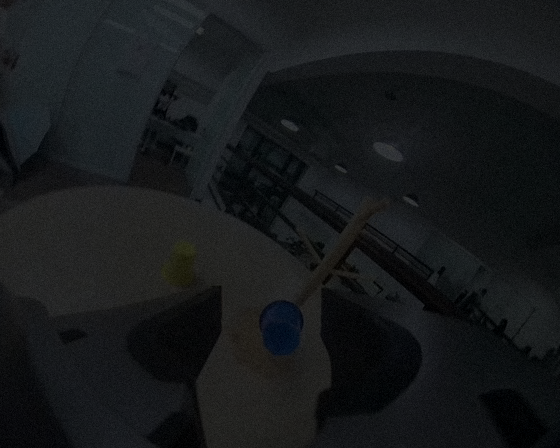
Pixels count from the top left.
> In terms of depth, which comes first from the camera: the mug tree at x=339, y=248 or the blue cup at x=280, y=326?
The blue cup
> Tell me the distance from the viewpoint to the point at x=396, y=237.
4.87 m
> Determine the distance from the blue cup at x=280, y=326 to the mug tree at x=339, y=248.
0.14 m
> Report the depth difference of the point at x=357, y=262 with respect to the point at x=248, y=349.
5.08 m
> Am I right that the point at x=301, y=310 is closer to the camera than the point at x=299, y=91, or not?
Yes
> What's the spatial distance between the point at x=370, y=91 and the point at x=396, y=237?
4.33 m
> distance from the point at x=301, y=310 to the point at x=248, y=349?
0.22 m
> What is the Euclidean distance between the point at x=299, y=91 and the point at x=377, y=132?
2.34 m
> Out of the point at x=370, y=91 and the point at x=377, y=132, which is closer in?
The point at x=370, y=91
